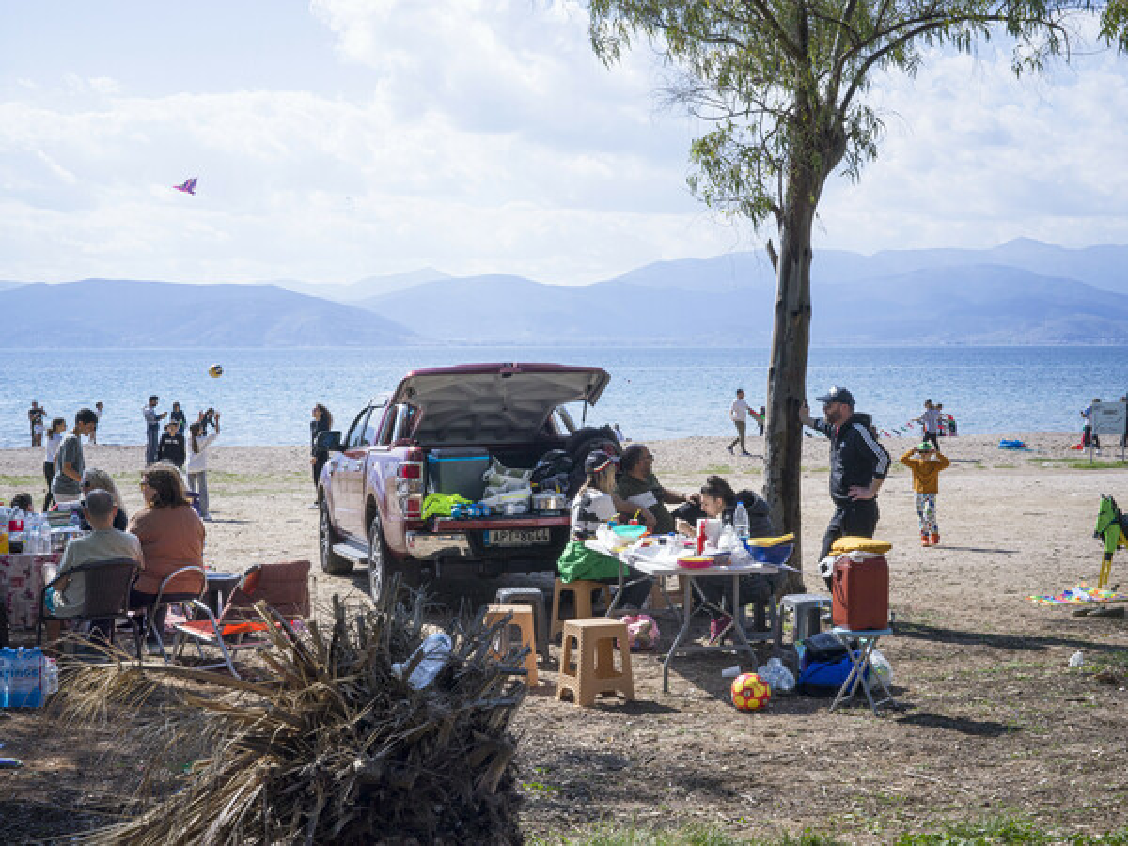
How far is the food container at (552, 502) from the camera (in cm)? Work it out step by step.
Opposite edges: (531, 501), (568, 503)
Physical size ≈ 29.6 cm
Size in pixels = √((568 − 531)² + (503 − 501)²) = 37 px
Focal length ≈ 1230 px
Distance = focal length × physical size ÷ size in pixels = 1230 × 29.6 ÷ 37 = 984.0 cm
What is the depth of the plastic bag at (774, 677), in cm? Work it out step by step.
Opposite edges: (767, 660), (792, 692)
Physical size ≈ 25.1 cm
Size in pixels = √((792 − 767)² + (692 − 660)²) = 41 px
Distance = focal length × physical size ÷ size in pixels = 1230 × 25.1 ÷ 41 = 753.0 cm
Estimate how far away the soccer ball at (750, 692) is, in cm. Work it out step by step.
Opposite edges: (730, 692), (770, 692)
Physical size ≈ 23.6 cm
Size in pixels = 770 − 730 = 40 px
Distance = focal length × physical size ÷ size in pixels = 1230 × 23.6 ÷ 40 = 725.7 cm
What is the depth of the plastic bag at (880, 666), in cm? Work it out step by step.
Opposite edges: (879, 650), (883, 687)
Physical size ≈ 22.1 cm
Size in pixels = √((883 − 879)² + (687 − 650)²) = 37 px
Distance = focal length × physical size ÷ size in pixels = 1230 × 22.1 ÷ 37 = 734.7 cm
